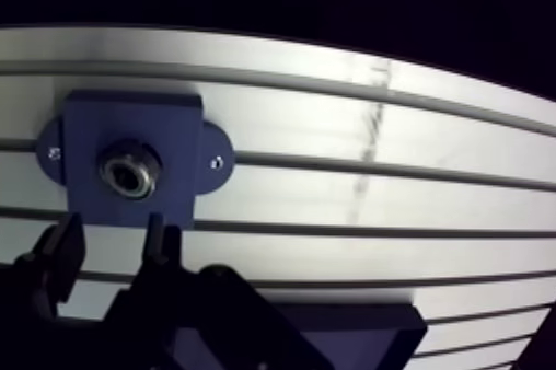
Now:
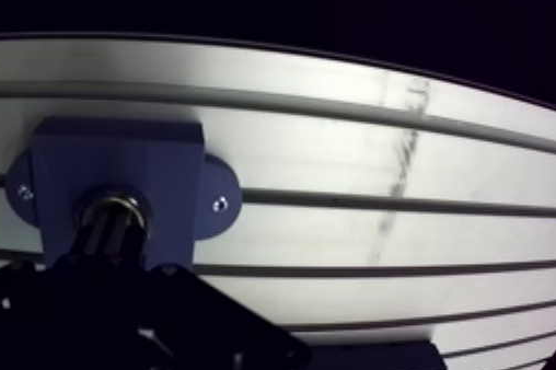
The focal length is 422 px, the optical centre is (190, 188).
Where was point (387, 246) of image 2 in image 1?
[364, 207]
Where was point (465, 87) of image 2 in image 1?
[424, 66]
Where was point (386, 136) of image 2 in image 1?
[356, 108]
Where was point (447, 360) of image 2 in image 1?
[430, 326]
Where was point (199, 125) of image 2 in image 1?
[199, 97]
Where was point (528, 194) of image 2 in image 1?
[492, 164]
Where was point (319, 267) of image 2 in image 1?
[304, 226]
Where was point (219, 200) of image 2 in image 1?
[216, 160]
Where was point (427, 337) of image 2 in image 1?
[409, 300]
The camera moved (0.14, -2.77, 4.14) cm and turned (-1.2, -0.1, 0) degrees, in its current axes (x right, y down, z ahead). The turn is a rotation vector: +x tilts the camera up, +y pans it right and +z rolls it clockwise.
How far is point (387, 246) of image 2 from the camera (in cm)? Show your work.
In image 1: (364, 207)
Lens distortion: too large to triangulate
Depth ≈ 23.2 cm
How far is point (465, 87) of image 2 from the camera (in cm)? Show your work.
In image 1: (424, 66)
Lens distortion: too large to triangulate
Depth ≈ 18.4 cm
